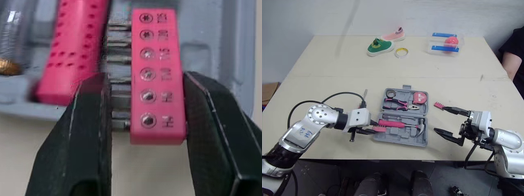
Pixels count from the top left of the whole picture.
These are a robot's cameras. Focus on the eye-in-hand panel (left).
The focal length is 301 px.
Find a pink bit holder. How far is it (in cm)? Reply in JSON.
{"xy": [157, 77], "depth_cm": 9.7}
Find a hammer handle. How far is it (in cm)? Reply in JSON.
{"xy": [77, 3], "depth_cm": 12.7}
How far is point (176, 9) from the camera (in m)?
0.138
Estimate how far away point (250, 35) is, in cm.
11.7
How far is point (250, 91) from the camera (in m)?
0.110
